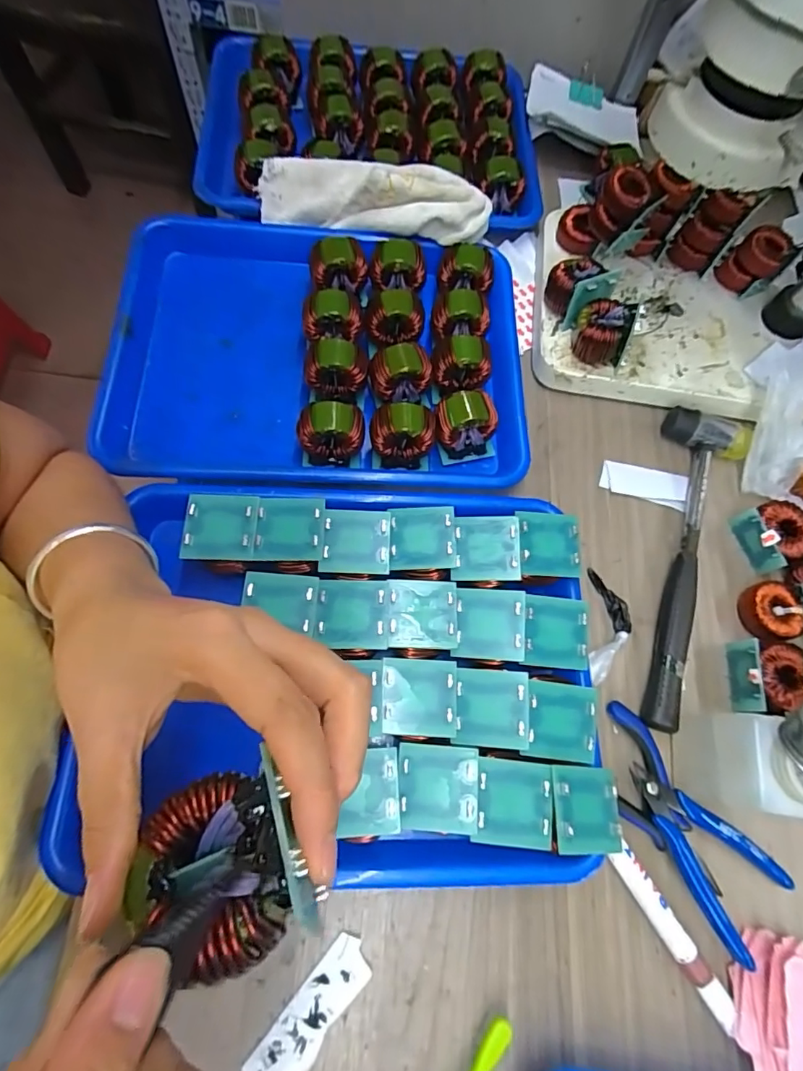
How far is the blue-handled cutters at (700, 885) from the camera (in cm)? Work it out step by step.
Edge pixels: (632, 777), (755, 965)
Actual size ≈ 14.4 cm
Apparent size = √((755 − 632)² + (965 − 777)²) = 225 px
Focal length ≈ 500 px
Distance from the camera = focal length × actual size ÷ apparent size = 500 × 14.4 ÷ 225 = 32.0 cm
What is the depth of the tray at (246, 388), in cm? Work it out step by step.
Edge pixels: (106, 355), (522, 369)
Actual size ≈ 34.3 cm
Apparent size = √((522 − 106)² + (369 − 355)²) = 416 px
Distance from the camera = focal length × actual size ÷ apparent size = 500 × 34.3 ÷ 416 = 41.2 cm
